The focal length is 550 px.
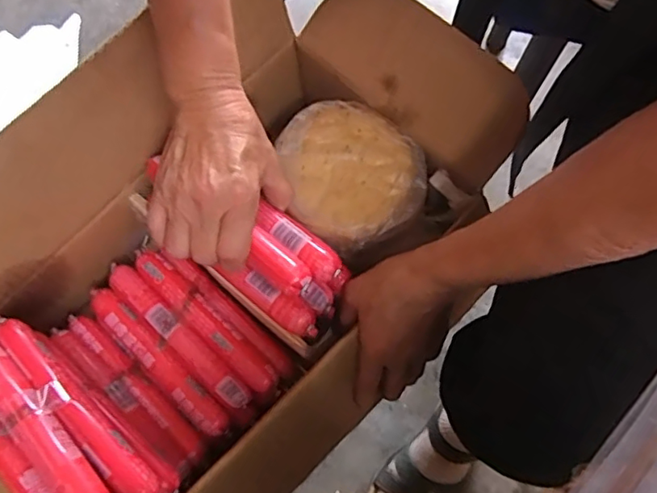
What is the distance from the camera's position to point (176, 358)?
1.531 ft

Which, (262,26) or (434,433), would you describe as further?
(434,433)

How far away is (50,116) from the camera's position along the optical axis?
1.241 ft

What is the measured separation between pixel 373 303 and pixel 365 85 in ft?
0.64

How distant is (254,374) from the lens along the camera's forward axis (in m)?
0.45

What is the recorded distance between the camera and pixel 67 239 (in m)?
0.45

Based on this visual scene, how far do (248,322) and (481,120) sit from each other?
25.4 centimetres

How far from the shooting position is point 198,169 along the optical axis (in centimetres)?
36.5

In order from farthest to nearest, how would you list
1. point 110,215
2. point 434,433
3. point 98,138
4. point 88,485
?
point 434,433
point 110,215
point 98,138
point 88,485

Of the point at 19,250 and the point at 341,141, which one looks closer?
the point at 19,250

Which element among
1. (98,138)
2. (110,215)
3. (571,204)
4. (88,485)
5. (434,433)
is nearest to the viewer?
(571,204)

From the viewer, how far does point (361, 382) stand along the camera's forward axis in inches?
17.19

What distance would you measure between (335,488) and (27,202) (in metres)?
0.52

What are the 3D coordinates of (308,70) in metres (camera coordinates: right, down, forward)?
(-0.018, -0.160, 0.521)

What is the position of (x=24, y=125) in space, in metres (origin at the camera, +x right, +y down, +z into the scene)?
(-0.200, -0.079, 0.370)

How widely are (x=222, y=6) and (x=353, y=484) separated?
58.4 centimetres

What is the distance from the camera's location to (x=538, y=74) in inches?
21.91

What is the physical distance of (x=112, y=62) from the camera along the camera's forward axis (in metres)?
0.39

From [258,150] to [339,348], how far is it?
0.518ft

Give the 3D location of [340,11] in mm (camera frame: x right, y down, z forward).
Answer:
(10, -197, 485)

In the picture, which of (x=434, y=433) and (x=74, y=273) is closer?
(x=74, y=273)

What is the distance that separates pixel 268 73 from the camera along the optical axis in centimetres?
50.0

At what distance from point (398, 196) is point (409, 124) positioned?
6.0cm
